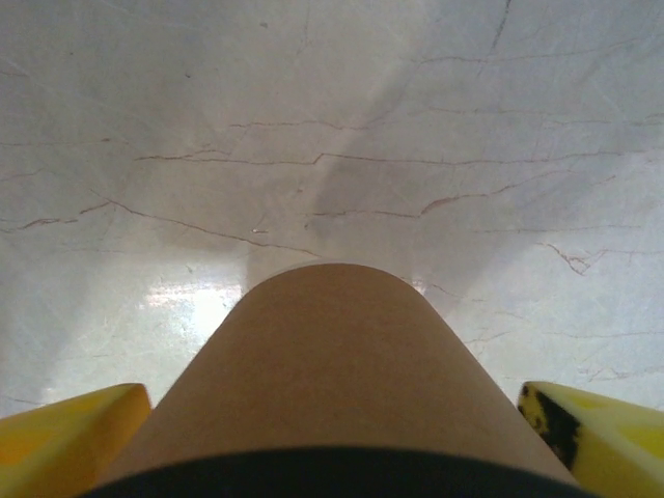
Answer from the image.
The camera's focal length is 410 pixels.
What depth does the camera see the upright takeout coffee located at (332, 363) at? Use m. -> Around 0.068 m.
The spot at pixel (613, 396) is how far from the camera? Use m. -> Around 0.153 m.
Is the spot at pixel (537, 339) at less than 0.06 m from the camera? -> No.
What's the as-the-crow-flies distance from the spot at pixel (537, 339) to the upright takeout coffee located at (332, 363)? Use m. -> Around 0.104 m.
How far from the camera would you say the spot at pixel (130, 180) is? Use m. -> Around 0.114 m.
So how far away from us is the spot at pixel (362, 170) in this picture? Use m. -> Around 0.116 m.
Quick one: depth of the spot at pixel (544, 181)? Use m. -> Around 0.119 m.
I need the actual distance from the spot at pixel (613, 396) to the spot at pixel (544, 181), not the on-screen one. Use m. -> Around 0.094 m.
